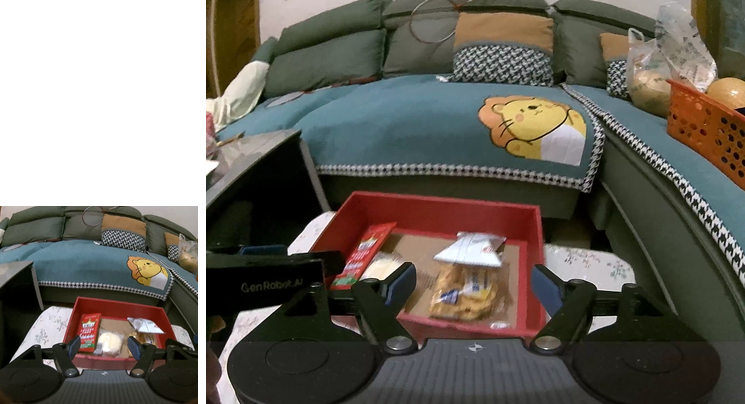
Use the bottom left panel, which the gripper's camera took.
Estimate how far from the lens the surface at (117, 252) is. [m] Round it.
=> The camera is 0.57 metres from the surface at (117, 252).
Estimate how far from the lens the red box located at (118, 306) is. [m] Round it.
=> The camera is 0.35 metres from the red box located at (118, 306).
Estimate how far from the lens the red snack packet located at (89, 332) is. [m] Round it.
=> The camera is 0.29 metres from the red snack packet located at (89, 332).
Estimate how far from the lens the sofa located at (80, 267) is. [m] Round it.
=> The camera is 0.47 metres from the sofa located at (80, 267).
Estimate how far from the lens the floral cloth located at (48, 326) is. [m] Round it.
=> The camera is 0.32 metres from the floral cloth located at (48, 326).
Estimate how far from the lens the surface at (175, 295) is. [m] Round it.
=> The camera is 0.52 metres from the surface at (175, 295).
